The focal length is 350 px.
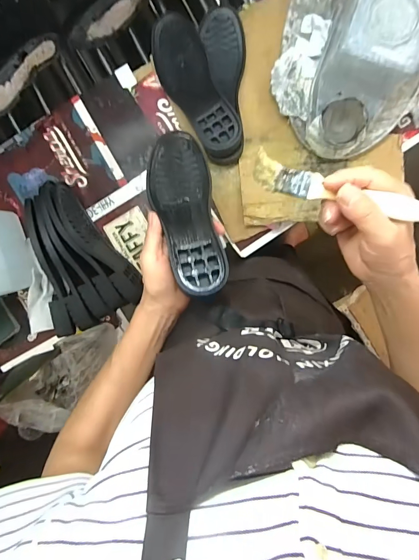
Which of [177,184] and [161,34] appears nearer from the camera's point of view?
[177,184]

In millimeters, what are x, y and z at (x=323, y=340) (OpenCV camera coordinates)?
(114, 61, 349)

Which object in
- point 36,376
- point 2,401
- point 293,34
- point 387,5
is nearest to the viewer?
point 387,5

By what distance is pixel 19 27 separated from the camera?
1.911ft

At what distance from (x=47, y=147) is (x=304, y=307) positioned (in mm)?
484

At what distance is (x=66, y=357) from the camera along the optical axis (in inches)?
46.28

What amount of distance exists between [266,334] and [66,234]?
350mm

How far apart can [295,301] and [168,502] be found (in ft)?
0.966

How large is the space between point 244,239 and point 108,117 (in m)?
0.296

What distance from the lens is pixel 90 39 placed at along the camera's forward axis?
1.849ft

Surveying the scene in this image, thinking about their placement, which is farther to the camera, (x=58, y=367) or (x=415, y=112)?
(x=58, y=367)

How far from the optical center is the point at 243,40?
535mm

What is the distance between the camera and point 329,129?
1.698 feet

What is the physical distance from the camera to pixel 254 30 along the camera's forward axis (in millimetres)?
544

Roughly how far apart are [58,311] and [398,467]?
1.616ft

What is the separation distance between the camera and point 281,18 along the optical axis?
532mm

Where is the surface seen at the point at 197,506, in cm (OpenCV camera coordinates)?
(-0.7, 12.8, 19.8)

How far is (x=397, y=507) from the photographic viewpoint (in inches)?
7.77

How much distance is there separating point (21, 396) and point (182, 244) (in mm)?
1095

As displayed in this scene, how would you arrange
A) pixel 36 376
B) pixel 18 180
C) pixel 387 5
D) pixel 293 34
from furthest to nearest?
pixel 36 376 → pixel 18 180 → pixel 293 34 → pixel 387 5

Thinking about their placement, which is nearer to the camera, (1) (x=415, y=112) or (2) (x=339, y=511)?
(2) (x=339, y=511)

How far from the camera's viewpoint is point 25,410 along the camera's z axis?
1.135 metres

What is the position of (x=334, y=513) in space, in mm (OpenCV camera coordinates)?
(67, 124, 186)
